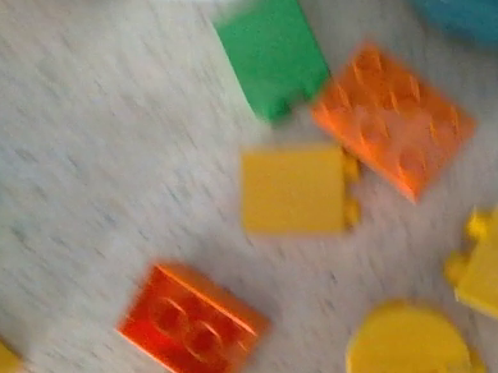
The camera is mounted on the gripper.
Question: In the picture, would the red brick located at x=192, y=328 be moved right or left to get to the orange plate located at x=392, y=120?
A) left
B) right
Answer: B

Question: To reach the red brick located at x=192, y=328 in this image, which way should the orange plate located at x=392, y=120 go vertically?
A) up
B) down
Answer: B

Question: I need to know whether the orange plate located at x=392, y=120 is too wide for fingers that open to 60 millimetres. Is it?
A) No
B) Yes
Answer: A

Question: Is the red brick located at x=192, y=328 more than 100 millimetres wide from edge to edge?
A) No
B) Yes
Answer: A

